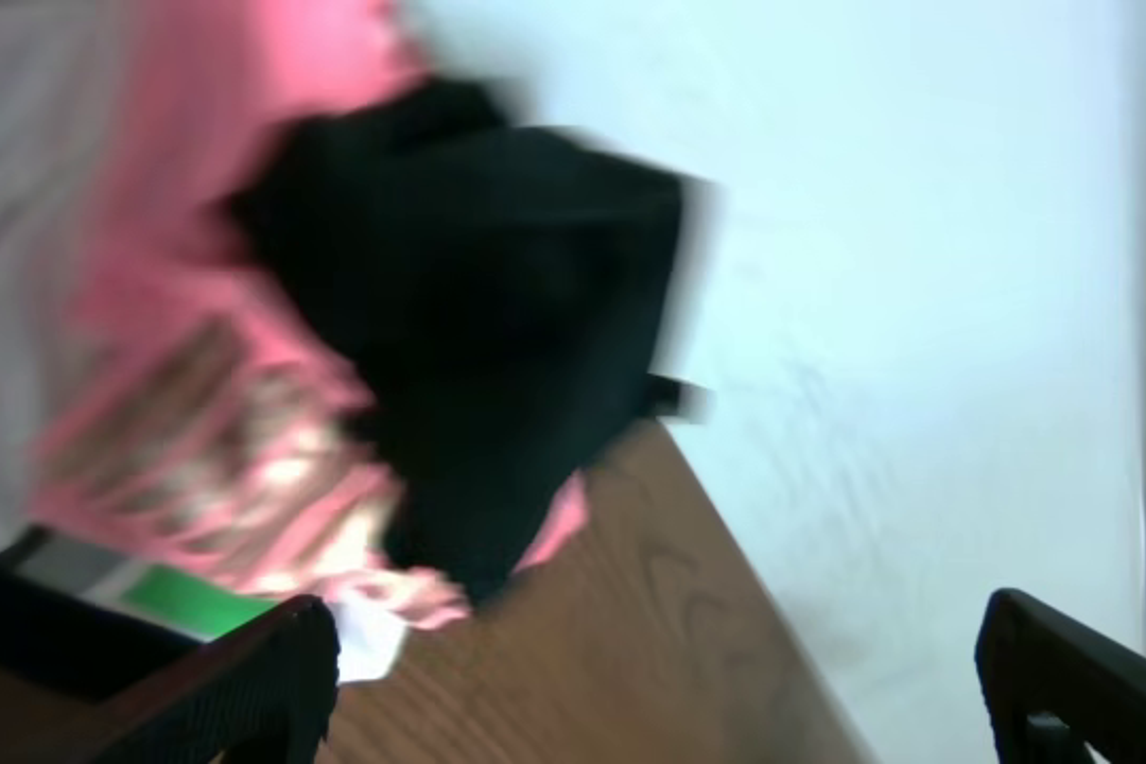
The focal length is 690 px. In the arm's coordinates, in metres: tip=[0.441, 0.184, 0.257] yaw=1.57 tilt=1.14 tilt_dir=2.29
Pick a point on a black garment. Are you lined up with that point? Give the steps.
Black garment: pixel (461, 236)
Going straight down, the gripper lands at: (73, 562)
Gap right in the picture ≈ 0.048 m
Gap up in the picture ≈ 0.094 m
Picture right, in the arm's axes = (cos(yaw), sin(yaw)) = (cos(1.57), sin(1.57)) = (0.001, 1.000)
Picture up, in the arm's axes = (-sin(yaw), cos(yaw)) = (-1.000, 0.001)
Move = gap right × picture right + gap up × picture up = 0.048 × (0.001, 1.000) + 0.094 × (-1.000, 0.001) = (-0.094, 0.048) m
Goal = tip + move = (0.441, 0.184) + (-0.094, 0.048) = (0.347, 0.232) m
Length of the move = √((-0.094)² + 0.048²) = 0.106 m
Lined up (within 0.02 m)? 0.106 ≥ 0.02, so no
